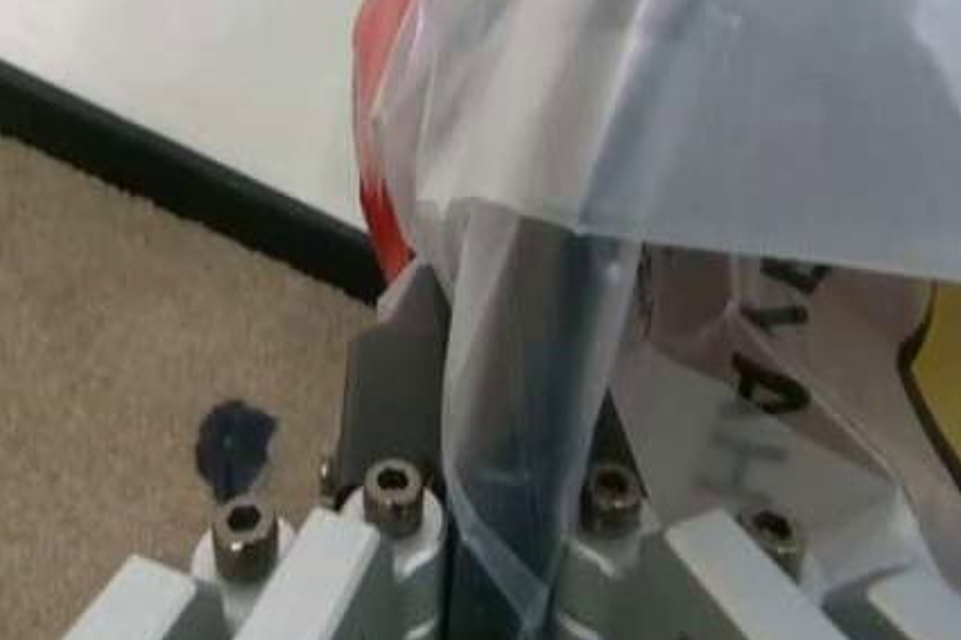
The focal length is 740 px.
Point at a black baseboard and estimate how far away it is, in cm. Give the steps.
Position in the image: (12, 102)
Opposite edges: (9, 137), (37, 77)
Size in the image = √((37 − 9)² + (137 − 77)²) = 66 px
True size ≈ 4.5 cm
Distance from the camera = focal length × true size / size in the image = 740 × 4.5 / 66 = 50.5 cm
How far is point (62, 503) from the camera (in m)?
0.43
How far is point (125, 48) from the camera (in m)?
0.49
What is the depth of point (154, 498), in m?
0.46
